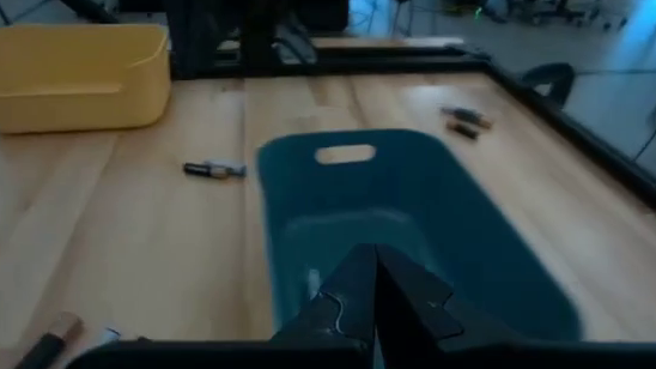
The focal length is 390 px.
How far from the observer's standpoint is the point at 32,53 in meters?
0.465

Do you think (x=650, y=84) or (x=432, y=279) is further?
(x=650, y=84)

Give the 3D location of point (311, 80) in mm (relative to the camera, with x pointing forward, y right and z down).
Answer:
(587, -24, -154)

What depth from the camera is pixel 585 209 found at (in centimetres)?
36.7

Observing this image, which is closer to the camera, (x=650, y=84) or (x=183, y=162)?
(x=183, y=162)

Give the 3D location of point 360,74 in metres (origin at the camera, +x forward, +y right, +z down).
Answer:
(0.613, 0.052, -0.171)

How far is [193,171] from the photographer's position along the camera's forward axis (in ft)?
1.256

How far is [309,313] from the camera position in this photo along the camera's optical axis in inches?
2.62

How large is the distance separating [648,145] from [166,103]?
8.682 feet

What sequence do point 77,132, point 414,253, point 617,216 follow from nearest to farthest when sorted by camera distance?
point 414,253, point 617,216, point 77,132

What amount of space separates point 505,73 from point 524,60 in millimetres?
3032

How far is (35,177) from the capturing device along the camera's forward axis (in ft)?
1.221

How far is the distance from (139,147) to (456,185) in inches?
12.96

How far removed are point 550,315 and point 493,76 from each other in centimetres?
51.2

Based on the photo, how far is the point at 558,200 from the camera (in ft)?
1.234

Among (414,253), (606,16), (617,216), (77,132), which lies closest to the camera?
(414,253)

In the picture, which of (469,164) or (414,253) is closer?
(414,253)

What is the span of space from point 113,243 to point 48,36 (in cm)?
31.5

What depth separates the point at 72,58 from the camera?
48.3 centimetres

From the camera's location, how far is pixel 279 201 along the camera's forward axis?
0.306 metres

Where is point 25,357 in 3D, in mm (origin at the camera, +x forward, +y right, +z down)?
(222, -173, 99)

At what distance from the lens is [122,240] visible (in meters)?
0.312

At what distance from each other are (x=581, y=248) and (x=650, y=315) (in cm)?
6.8
